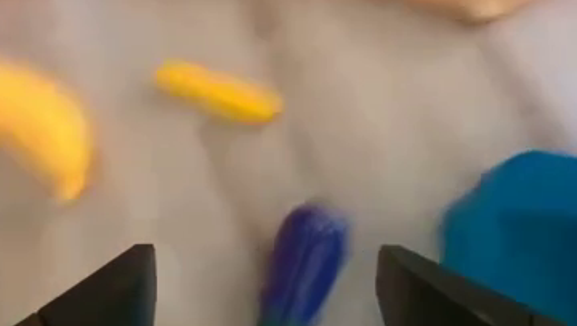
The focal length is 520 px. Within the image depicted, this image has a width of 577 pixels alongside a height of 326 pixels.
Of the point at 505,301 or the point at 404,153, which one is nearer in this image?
the point at 505,301

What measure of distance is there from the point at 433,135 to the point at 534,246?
7.6 cm

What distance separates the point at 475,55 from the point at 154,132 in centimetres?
18.3

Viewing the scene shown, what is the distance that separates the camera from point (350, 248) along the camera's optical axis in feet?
0.888

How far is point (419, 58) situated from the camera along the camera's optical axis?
301 mm

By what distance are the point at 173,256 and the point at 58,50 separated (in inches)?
5.11

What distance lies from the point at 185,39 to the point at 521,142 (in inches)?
7.58

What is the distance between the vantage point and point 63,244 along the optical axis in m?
0.251

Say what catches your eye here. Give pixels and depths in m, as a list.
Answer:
- purple eggplant (298,277): 0.249 m

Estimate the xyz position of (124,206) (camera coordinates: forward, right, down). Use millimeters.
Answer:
(260, -85, 22)

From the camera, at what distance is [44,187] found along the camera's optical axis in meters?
0.257

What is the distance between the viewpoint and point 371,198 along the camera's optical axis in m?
0.278

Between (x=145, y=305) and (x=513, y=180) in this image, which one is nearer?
(x=145, y=305)

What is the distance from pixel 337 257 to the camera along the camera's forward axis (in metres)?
0.258

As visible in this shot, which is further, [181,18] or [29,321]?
[181,18]

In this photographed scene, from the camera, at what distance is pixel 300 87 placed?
0.943 feet

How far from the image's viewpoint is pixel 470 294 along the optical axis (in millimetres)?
84

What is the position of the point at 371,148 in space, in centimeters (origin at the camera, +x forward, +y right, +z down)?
(28.5, 4.3, -0.8)
